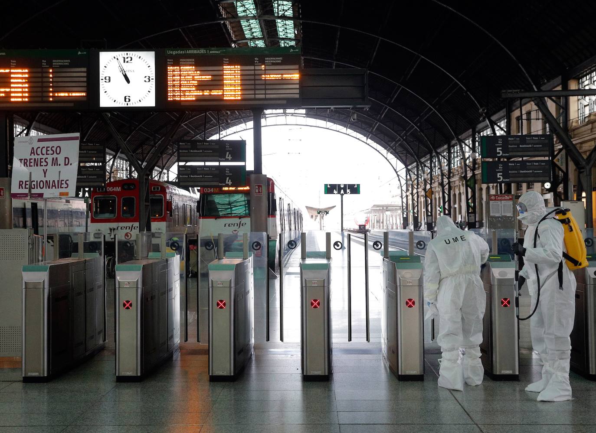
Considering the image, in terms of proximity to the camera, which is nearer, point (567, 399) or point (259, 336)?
point (567, 399)

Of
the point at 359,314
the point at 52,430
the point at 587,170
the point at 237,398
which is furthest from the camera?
the point at 587,170

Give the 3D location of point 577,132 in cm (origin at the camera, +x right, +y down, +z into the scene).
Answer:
(1034, -309, 1975)

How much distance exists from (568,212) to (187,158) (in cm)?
1109

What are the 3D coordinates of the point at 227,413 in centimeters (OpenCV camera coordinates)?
(-61, 168, 457)

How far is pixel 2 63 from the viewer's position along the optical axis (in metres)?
8.91

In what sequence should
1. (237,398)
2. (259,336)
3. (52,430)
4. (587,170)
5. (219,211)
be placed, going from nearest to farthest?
(52,430) → (237,398) → (259,336) → (587,170) → (219,211)

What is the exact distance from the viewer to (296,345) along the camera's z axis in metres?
7.10

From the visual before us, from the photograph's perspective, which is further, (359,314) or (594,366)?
(359,314)

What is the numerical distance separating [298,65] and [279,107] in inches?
37.4

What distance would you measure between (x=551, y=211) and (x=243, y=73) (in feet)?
18.7

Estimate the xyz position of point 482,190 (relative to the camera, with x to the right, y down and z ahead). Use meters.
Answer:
(10.98, -1.57, 31.83)

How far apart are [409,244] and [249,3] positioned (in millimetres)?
18914

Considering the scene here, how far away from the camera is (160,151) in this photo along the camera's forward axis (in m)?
13.0

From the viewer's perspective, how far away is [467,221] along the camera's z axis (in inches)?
939

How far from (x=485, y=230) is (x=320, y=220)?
2485 cm

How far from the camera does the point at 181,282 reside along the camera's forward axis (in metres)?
14.8

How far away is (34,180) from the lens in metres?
6.62

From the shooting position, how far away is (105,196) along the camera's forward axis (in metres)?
18.0

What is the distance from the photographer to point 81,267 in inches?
253

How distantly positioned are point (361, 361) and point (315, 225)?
51017 millimetres

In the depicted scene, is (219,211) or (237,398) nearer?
(237,398)

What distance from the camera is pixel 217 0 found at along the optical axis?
19.7 m
